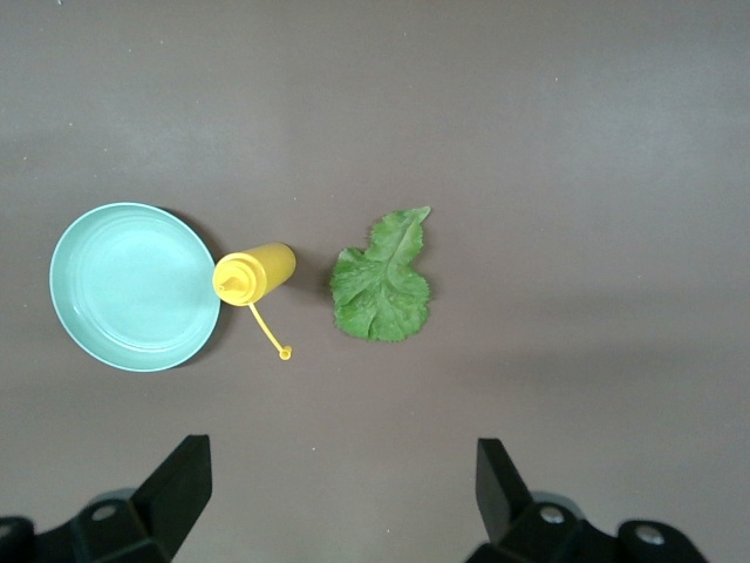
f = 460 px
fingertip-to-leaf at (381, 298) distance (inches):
14.6
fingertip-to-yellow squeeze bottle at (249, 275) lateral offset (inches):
left: 3.8
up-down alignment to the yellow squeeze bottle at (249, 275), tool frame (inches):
up: 1.6
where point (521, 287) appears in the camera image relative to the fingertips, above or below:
above
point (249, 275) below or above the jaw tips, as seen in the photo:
above
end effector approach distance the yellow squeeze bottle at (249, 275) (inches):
9.0
